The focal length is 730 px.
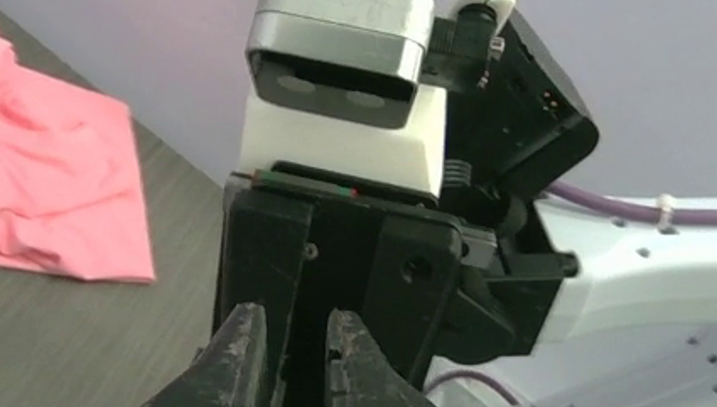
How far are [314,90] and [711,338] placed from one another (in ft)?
1.176

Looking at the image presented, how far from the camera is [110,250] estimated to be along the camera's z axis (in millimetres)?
585

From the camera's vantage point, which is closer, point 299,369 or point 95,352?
point 299,369

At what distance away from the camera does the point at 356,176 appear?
212 mm

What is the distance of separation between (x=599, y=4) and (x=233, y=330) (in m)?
0.593

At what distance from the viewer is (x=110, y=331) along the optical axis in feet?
1.794

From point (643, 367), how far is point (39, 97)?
0.533 metres

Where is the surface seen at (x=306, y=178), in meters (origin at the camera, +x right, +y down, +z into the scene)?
(-0.015, -0.007, 0.209)

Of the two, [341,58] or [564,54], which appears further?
[564,54]

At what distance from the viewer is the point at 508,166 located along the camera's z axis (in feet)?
0.926

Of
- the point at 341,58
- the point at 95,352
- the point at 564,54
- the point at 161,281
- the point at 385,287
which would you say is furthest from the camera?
the point at 564,54

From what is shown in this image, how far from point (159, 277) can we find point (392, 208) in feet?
1.508

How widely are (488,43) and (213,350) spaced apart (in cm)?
10.8

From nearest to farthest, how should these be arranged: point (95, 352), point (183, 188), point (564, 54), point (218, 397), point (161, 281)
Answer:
point (218, 397)
point (95, 352)
point (161, 281)
point (564, 54)
point (183, 188)

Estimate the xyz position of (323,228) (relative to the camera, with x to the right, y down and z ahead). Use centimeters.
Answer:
(-1.0, 0.7, 20.3)

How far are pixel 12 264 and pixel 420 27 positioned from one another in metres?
0.451

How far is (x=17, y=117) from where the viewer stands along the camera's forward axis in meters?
0.597

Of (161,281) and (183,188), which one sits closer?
(161,281)

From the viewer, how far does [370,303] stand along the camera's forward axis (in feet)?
0.647

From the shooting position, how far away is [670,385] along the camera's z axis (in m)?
0.449

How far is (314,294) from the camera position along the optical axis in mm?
206

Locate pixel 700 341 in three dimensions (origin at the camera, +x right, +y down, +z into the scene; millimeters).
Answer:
(207, 84, 453)

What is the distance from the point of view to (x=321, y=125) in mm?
208
